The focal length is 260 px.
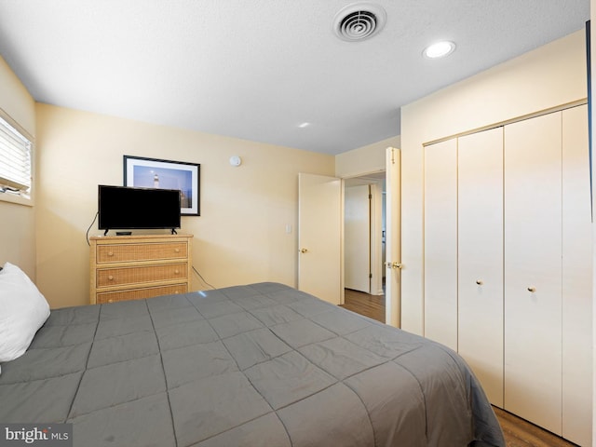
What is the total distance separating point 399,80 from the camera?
2027 millimetres

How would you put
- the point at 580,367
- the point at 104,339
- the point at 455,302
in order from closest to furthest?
the point at 104,339, the point at 580,367, the point at 455,302

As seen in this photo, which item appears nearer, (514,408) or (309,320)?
(309,320)

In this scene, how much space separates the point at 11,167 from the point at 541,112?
12.6 ft

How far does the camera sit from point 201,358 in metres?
1.06

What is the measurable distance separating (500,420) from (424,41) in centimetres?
254

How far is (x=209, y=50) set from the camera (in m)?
1.69

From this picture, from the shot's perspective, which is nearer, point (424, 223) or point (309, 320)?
point (309, 320)

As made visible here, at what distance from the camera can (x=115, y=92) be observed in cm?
223

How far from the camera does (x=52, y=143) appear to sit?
97.4 inches

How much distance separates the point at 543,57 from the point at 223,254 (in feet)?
11.2

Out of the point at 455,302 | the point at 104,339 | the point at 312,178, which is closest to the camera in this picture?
the point at 104,339

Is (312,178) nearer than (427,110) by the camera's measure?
No

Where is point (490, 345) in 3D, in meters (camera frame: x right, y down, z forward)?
(1.41, 0.89, 1.88)

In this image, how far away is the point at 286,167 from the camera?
12.8ft

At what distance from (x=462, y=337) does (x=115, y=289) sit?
9.93ft

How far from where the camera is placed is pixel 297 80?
2039 mm

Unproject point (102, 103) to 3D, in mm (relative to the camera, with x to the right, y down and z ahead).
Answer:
(-1855, -1138, 2438)

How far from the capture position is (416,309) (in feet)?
7.66

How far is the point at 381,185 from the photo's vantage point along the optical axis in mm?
5332

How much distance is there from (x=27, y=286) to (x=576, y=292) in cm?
306

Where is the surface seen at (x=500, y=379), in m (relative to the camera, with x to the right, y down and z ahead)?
(1.44, 1.11, 1.83)

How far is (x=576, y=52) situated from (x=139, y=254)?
357 centimetres
